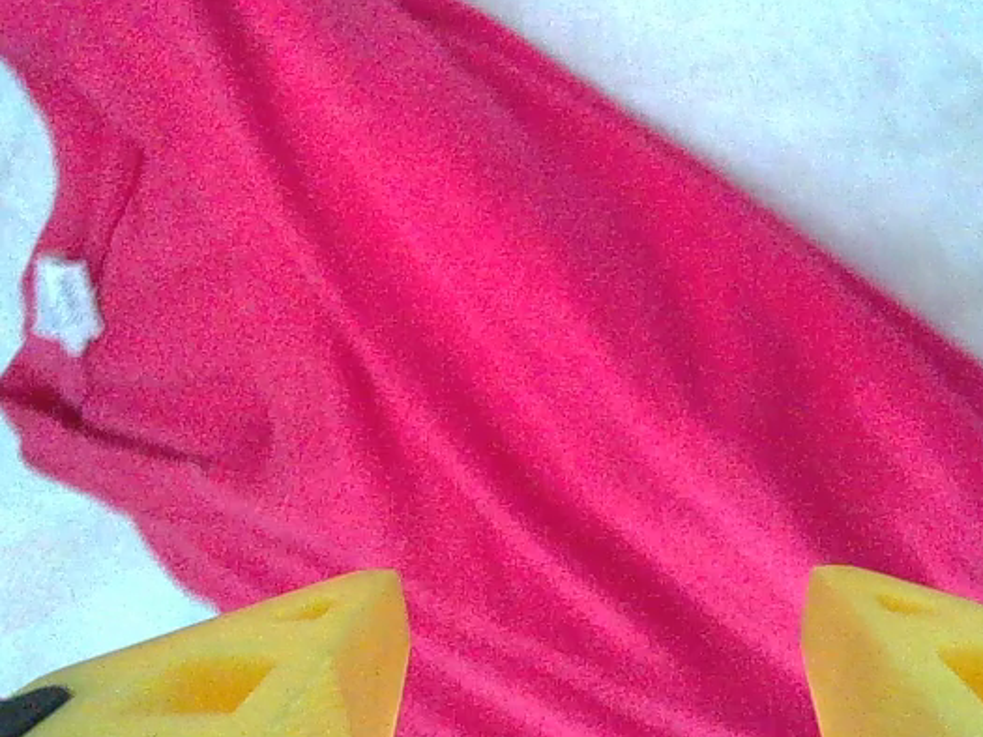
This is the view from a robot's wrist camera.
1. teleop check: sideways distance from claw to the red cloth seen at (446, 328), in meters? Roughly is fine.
Probably 0.03m left.
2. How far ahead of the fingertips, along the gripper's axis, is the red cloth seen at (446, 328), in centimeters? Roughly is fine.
7cm more.
